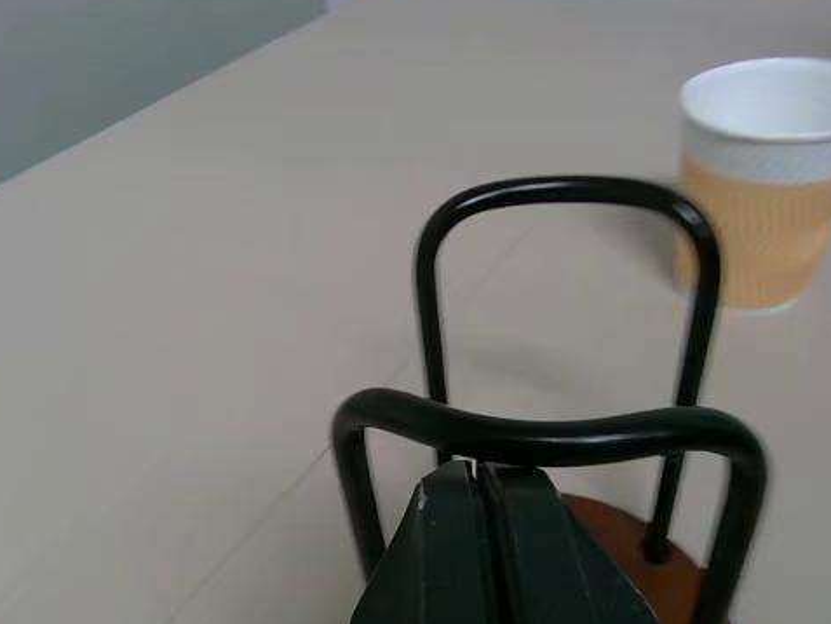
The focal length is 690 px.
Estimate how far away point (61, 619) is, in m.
0.24
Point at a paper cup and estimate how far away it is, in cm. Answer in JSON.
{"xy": [790, 183], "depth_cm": 25.8}
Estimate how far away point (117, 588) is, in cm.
24.3
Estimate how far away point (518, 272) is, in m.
0.34
